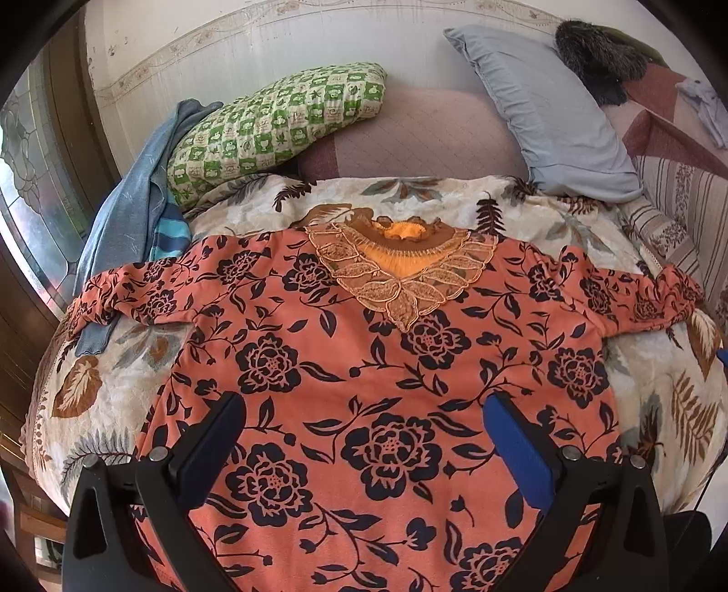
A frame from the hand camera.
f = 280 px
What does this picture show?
It shows a floral garment laid out flat on a leaf-print cover, with pillows behind it and a gripper's two fingers in front.
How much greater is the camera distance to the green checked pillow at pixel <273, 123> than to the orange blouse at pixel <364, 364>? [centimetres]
about 18.1 cm
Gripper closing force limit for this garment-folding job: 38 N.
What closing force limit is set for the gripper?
38 N
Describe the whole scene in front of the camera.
A garment with a dark floral print and a lace-like neckline is spread out flat with its sleeves out to the sides, on a cream cover printed with leaves. Pillows and folded fabrics sit behind it against a pale wall, and a patterned glass panel is at the left. Two gripper fingers reach in from the bottom of the view.
